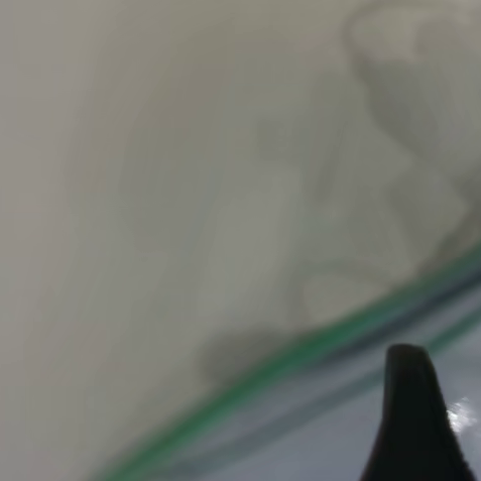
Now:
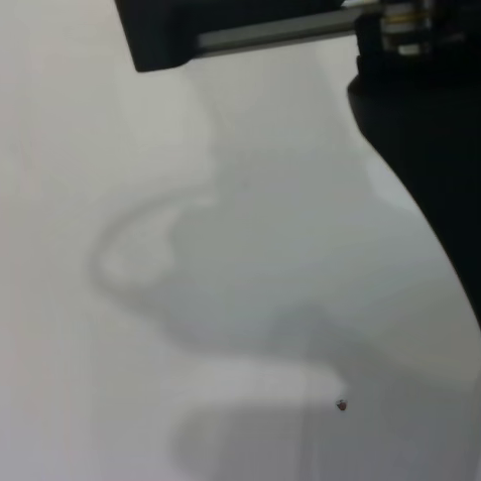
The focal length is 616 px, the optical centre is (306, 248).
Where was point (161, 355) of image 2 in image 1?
[368, 160]
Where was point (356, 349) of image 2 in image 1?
out of view
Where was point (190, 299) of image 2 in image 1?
[405, 126]
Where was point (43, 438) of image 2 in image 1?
[261, 186]
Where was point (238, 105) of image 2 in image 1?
out of view
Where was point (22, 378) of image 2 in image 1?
[260, 136]
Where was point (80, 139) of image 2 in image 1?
out of view
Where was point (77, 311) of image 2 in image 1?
[315, 101]
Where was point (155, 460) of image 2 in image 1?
[338, 235]
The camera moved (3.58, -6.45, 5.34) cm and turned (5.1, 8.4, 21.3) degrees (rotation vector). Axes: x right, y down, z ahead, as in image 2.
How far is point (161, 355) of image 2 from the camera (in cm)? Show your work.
Match in image 1: (368, 160)
Lens distortion: small
With the camera's turn undone = (368, 160) rotated by (-5.1, -8.4, -21.3) degrees = (254, 215)
Shift in y = 215 - 355 = -140 px
Pixels from centre = 215 - 248 = -33 px
Depth = (focal length * move down - pixels from centre * move ahead) / shift = (616 * (-6.45) - (-33) * 5.34) / (-140) = (-3973.2 - (-176.22)) / (-140) = -3796.98 / (-140) = 27.1 cm
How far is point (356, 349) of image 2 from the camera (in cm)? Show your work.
Match in image 1: out of view, so can't triangulate
Depth ≈ 27.9 cm
